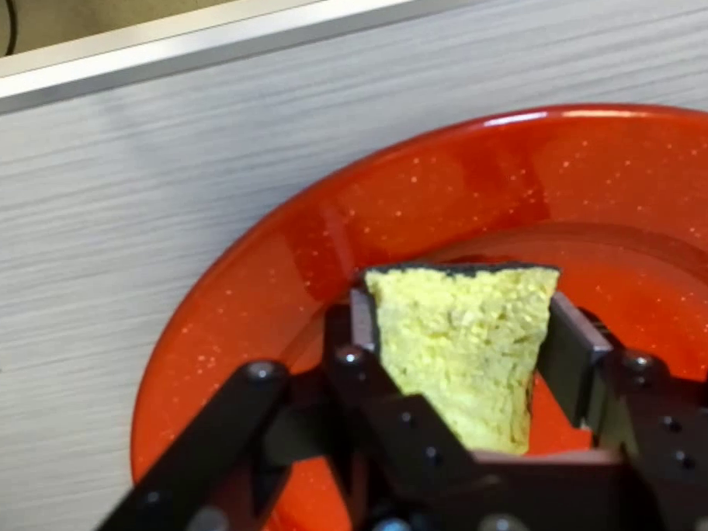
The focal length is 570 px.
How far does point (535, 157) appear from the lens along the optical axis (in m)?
0.144

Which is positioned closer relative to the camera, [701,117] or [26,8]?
[701,117]

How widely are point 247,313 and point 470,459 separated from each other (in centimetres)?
9.2

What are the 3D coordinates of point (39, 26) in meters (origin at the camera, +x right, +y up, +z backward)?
(-0.592, 0.452, -1.064)

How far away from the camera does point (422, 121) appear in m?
0.156

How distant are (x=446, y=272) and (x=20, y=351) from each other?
143mm

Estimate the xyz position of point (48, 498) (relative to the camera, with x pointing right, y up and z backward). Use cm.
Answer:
(-12.0, -9.1, -22.3)

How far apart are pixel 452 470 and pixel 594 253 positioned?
108 millimetres

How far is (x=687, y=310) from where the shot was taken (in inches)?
7.31

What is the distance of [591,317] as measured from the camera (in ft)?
0.515

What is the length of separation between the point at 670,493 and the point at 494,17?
113 millimetres

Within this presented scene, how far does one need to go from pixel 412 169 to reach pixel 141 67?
75 millimetres

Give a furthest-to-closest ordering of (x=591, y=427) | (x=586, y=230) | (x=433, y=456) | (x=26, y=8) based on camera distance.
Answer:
(x=26, y=8) > (x=586, y=230) > (x=591, y=427) > (x=433, y=456)

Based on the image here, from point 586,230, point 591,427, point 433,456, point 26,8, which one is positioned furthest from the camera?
point 26,8

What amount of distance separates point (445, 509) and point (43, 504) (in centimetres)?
21.0

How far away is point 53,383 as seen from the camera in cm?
19.5

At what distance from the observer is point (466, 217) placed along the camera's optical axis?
0.508ft

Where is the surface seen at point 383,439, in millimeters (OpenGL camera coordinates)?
(5, -29, -94)

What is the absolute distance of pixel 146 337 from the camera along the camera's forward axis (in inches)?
7.36

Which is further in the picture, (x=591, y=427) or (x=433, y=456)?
(x=591, y=427)

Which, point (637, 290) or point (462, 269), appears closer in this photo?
point (462, 269)

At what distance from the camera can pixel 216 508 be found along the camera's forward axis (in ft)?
0.283

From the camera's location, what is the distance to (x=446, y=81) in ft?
0.494
